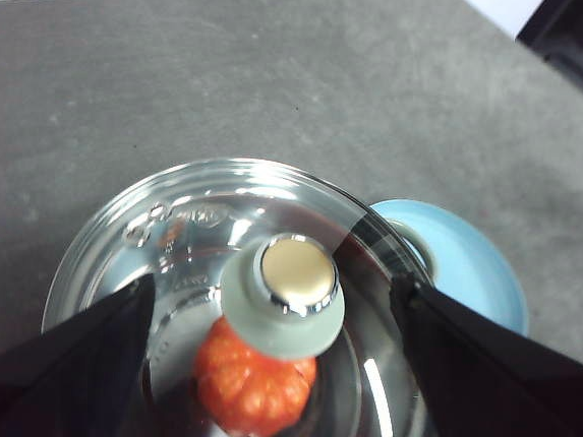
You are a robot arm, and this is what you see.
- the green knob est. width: 0.064 metres.
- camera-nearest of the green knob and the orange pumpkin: The green knob.
